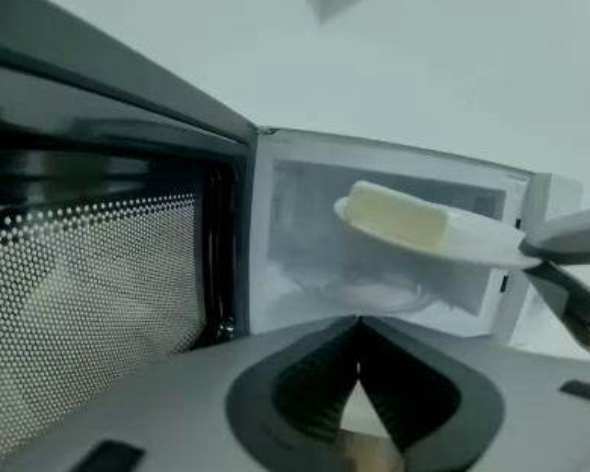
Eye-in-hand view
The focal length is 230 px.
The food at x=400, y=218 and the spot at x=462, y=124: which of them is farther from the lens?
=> the spot at x=462, y=124
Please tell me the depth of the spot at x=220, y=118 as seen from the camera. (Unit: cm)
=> 13.9 centimeters
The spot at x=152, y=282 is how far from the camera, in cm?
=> 13.6 centimeters
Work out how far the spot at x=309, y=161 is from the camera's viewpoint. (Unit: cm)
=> 22.1 centimeters
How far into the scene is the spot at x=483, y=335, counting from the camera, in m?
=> 0.239 meters
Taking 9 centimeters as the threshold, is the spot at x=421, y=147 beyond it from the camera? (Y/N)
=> Y
